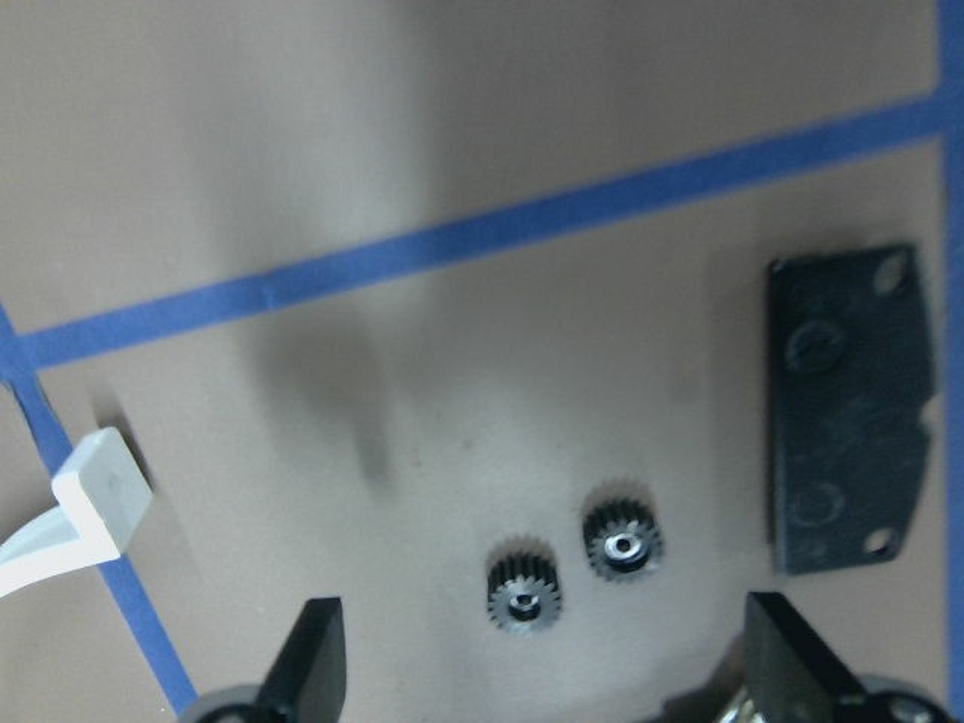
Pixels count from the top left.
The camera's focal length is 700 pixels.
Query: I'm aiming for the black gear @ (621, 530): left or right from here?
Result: Confirmed: right.
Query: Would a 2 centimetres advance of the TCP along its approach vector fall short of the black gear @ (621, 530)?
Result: yes
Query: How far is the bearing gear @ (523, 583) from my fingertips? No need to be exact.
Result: 4 centimetres in a straight line.
